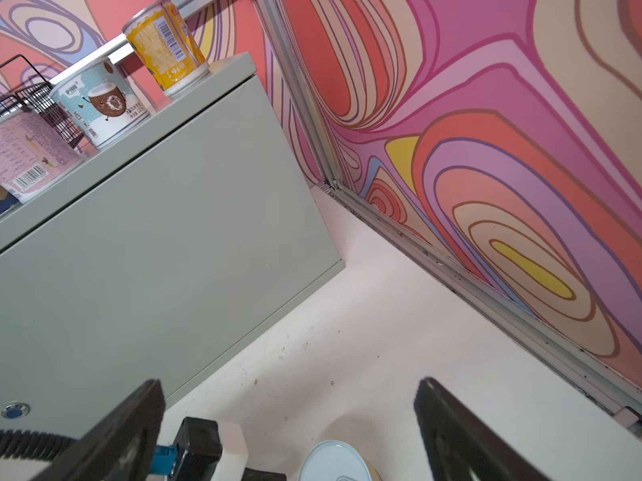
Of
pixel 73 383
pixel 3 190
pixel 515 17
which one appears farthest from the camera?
pixel 73 383

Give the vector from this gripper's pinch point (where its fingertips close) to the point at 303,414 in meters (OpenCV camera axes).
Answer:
(-0.012, 0.169, 0.270)

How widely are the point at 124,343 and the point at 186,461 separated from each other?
27.0 centimetres

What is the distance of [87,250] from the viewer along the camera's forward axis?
0.281 metres

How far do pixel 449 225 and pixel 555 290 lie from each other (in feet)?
0.471

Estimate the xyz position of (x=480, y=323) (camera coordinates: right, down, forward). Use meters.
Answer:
(0.198, 0.098, 0.368)

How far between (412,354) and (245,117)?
0.351 m

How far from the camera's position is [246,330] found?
0.456 metres

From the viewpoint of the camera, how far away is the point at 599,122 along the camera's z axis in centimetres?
21.0

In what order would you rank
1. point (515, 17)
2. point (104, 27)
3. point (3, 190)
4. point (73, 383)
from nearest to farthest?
point (515, 17), point (3, 190), point (73, 383), point (104, 27)

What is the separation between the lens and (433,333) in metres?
0.379

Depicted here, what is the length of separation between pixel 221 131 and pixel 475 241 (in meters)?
0.371

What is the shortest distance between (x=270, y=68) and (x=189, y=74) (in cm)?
35.9

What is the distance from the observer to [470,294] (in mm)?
417

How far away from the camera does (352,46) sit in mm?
386

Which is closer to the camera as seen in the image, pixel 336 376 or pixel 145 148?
pixel 145 148

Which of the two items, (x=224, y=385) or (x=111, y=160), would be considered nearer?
(x=111, y=160)

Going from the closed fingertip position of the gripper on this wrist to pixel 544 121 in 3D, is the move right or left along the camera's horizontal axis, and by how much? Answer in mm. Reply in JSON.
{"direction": "right", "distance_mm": 188}

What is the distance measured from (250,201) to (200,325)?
0.664 ft

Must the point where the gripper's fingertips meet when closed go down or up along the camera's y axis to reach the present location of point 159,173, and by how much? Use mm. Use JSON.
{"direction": "up", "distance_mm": 121}

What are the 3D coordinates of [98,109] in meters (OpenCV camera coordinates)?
(-0.238, -0.132, 0.261)

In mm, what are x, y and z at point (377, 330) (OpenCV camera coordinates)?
(80, 123, 408)

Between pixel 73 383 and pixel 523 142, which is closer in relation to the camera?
pixel 523 142

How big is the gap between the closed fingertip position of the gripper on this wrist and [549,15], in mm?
269

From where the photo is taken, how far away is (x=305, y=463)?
27.4 cm

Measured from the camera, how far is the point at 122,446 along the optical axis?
0.062m

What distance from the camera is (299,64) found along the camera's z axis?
575 mm
